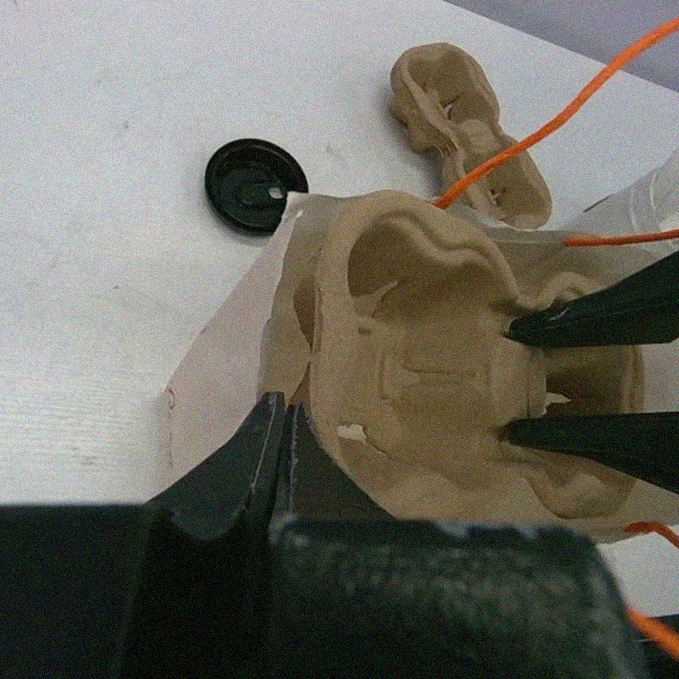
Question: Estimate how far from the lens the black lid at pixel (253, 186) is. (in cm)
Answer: 49.0 cm

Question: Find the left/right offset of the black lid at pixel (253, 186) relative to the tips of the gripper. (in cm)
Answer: left: 4.4 cm

